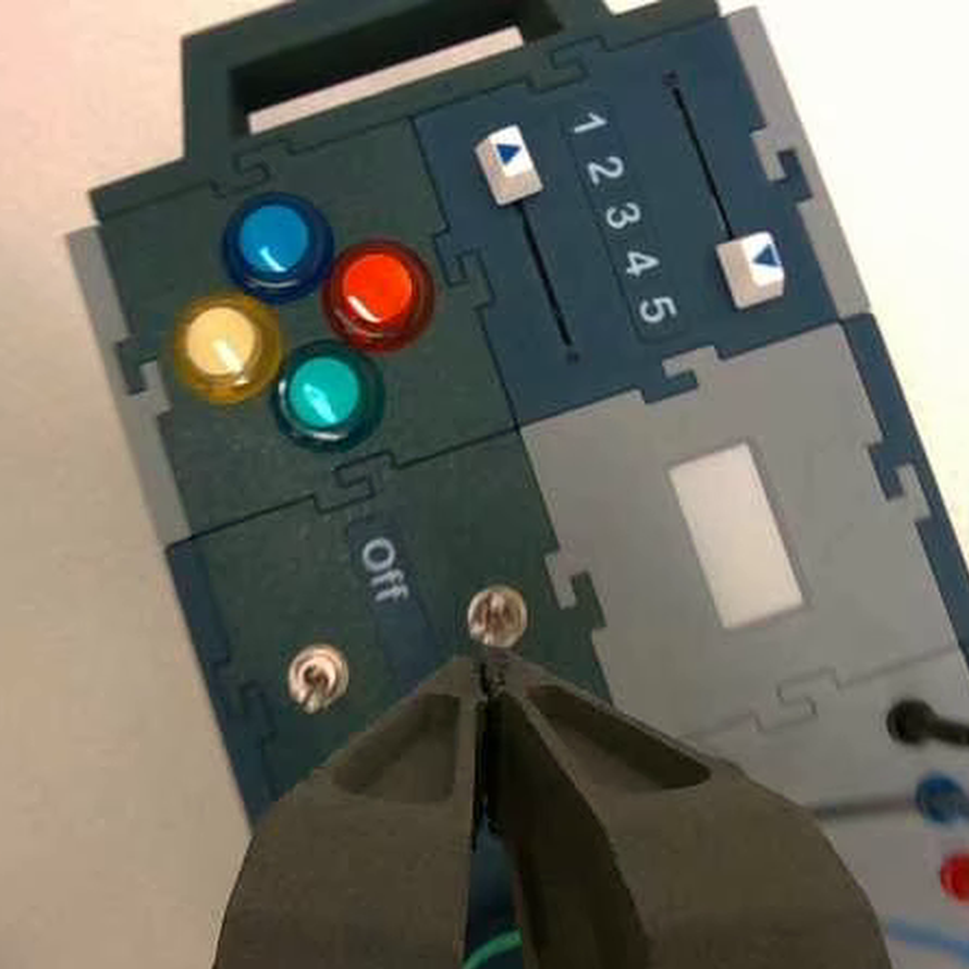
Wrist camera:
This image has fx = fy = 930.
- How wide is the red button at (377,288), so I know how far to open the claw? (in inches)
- 1.2 inches
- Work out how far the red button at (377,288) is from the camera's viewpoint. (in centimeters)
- 26.4 centimeters
